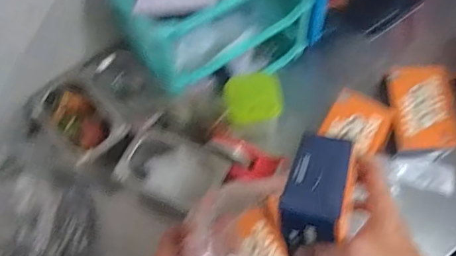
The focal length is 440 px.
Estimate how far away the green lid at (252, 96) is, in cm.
81.6
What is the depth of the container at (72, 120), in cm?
80.5
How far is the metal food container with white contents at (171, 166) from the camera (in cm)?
78.9
